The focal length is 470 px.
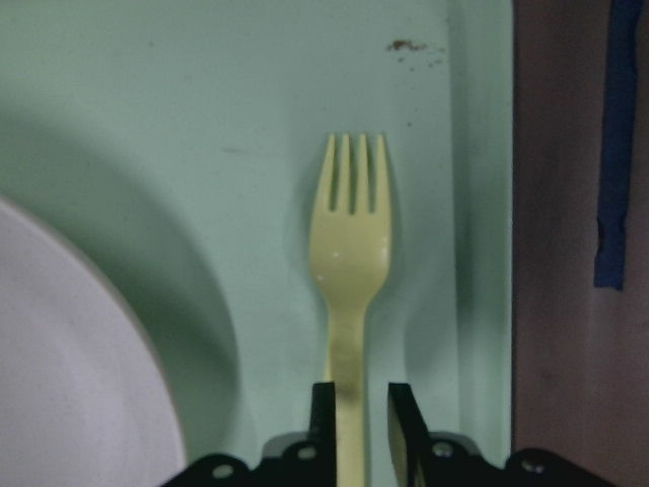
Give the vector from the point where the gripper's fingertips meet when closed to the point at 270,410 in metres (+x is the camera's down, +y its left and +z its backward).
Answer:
(0.003, 0.033, -0.012)

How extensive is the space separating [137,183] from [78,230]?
0.026 metres

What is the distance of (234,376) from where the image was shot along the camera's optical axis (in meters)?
0.169

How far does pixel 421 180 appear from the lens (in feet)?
0.499

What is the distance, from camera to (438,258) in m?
0.159

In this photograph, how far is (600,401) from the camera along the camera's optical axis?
174mm

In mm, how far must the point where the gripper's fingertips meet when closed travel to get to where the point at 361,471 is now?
21

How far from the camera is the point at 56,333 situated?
0.527 feet

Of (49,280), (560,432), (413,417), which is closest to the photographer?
(413,417)

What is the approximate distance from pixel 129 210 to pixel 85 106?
0.034 meters

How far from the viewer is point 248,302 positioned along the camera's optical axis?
0.532 ft

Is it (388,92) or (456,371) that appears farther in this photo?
(456,371)

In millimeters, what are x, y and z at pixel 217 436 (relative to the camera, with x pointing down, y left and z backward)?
(71, 40, -175)

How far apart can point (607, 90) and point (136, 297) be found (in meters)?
0.167

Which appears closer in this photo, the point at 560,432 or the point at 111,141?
the point at 111,141

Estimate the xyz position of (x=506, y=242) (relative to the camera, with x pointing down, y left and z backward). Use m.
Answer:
(-0.001, -0.058, -0.151)

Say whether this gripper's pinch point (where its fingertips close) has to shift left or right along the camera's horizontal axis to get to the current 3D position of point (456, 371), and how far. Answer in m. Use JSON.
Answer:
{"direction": "right", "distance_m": 0.034}

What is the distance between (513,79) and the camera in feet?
0.476

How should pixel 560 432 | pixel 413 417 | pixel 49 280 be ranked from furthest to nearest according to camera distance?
pixel 560 432 → pixel 49 280 → pixel 413 417

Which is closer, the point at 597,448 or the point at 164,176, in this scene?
the point at 164,176

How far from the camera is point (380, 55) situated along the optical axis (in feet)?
0.466

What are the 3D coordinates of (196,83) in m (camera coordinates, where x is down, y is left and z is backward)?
(-0.049, 0.040, -0.144)

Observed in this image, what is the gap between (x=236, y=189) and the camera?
152mm

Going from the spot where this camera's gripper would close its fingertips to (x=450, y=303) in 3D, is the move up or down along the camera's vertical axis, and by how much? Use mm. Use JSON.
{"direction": "up", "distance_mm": 38}

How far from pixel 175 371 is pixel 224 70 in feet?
0.341

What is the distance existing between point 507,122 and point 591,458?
13.4cm

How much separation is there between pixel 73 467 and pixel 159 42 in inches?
6.09
